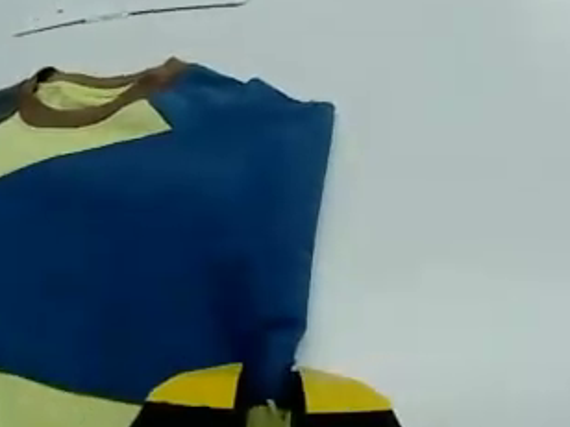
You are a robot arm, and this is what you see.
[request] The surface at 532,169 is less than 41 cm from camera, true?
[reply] Yes
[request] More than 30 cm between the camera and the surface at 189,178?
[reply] No
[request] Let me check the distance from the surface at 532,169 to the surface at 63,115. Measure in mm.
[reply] About 286 mm
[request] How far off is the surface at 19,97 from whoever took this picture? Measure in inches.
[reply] About 9.6 in
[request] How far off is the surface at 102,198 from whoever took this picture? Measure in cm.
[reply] About 17.0 cm
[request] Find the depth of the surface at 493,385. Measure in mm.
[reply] About 117 mm
